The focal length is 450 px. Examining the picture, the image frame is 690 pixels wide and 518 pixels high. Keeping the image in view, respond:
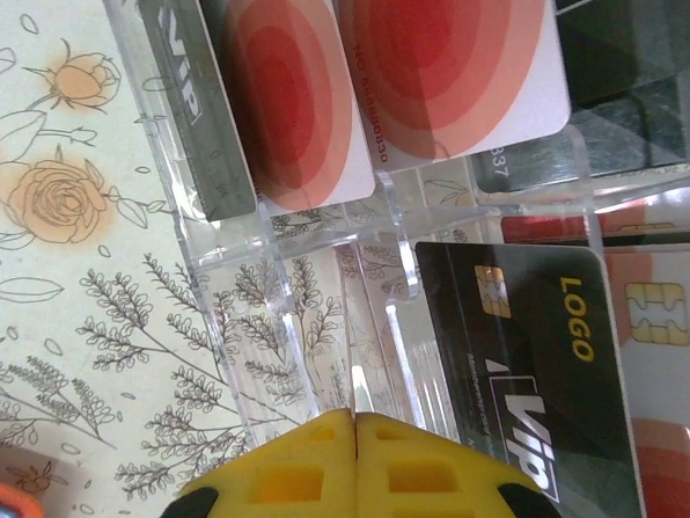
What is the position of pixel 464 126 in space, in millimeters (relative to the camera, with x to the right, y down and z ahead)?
(20, -22, 76)

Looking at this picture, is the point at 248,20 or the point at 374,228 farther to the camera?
the point at 374,228

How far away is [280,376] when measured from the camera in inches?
6.47

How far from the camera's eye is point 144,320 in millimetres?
155

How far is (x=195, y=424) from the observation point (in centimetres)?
16.2

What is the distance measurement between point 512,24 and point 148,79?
12.1 centimetres

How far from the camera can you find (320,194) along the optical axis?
0.336 feet

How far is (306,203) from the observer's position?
10.7 centimetres

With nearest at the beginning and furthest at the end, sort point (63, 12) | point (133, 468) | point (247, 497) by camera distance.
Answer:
1. point (247, 497)
2. point (63, 12)
3. point (133, 468)

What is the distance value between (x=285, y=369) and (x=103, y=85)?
11.2 centimetres

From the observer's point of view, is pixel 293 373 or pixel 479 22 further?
pixel 293 373

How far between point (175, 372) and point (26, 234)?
0.066 meters

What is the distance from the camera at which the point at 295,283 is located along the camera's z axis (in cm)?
16.1

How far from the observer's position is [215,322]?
0.520ft

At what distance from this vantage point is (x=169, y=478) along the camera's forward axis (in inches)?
6.43

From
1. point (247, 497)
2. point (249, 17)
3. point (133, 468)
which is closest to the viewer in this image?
point (247, 497)

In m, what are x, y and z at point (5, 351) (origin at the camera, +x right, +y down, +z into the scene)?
(-0.113, 0.031, 0.150)

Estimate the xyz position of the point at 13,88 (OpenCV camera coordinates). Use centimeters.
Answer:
(-10.3, -5.3, 14.0)

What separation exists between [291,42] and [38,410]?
0.484 feet

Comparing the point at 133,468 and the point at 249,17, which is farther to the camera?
the point at 133,468

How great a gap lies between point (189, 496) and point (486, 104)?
2.88 inches

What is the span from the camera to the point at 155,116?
0.482 feet

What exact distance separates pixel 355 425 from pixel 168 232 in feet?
0.333
